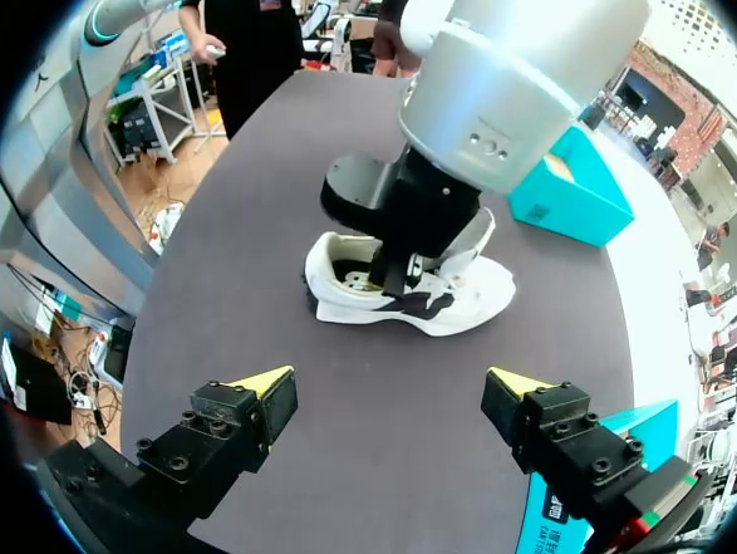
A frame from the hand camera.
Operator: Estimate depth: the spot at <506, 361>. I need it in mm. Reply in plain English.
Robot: The spot at <506, 361> lies at roughly 341 millimetres from the camera.
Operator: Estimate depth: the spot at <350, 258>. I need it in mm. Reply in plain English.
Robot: The spot at <350, 258> lies at roughly 333 millimetres from the camera.
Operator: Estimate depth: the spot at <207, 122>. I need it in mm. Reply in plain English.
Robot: The spot at <207, 122> lies at roughly 1533 millimetres from the camera.
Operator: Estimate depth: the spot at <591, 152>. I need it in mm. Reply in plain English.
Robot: The spot at <591, 152> lies at roughly 486 millimetres from the camera.
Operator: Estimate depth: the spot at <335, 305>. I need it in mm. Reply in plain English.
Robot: The spot at <335, 305> lies at roughly 319 millimetres from the camera.
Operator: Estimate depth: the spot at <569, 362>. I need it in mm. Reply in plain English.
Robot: The spot at <569, 362> lies at roughly 344 millimetres from the camera.
